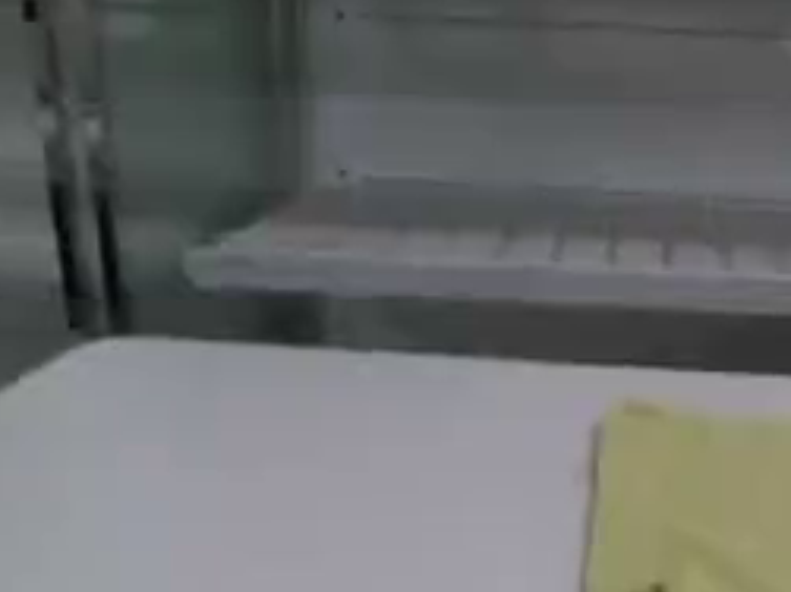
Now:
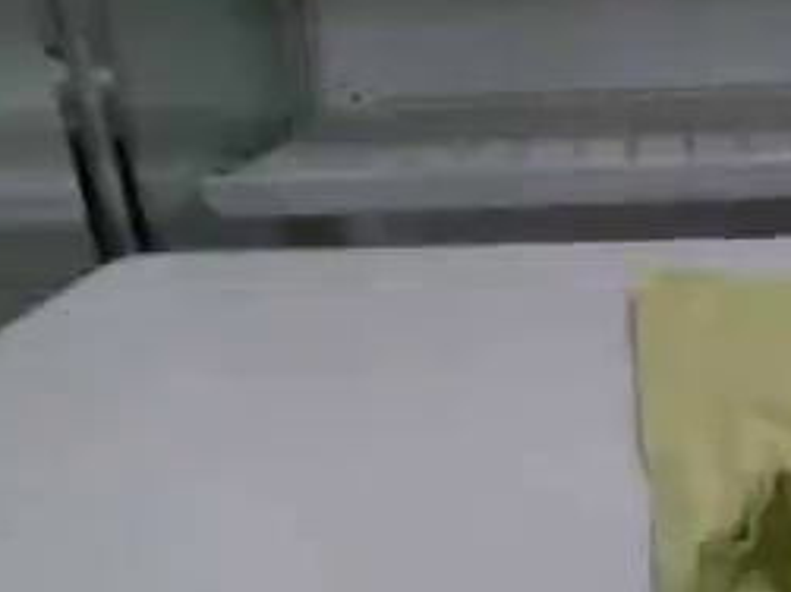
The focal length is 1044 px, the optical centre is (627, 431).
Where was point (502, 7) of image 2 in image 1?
[495, 102]
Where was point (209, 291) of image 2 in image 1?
[179, 384]
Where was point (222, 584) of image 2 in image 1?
out of view
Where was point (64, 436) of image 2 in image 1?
[16, 538]
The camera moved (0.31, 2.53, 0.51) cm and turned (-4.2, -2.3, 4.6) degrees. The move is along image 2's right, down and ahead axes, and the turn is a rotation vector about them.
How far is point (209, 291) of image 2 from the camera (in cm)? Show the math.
In image 1: (179, 384)
Lens distortion: small
With the camera's turn undone = (179, 384) rotated by (4.2, 2.3, -4.6) degrees = (220, 343)
Disparity in y = 343 − 291 = 52 px
Pixels from centre = 343 − 431 = -88 px
Depth = (focal length × move down − pixels from centre × move ahead) / disparity = (1044 × 2.53 − (-88) × 0.51) / 52 = (2641.32 − (-44.88)) / 52 = 2686.2 / 52 = 51.7 cm
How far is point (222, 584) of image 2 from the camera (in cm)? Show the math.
In image 1: out of view, so can't triangulate
Depth ≈ 28.0 cm
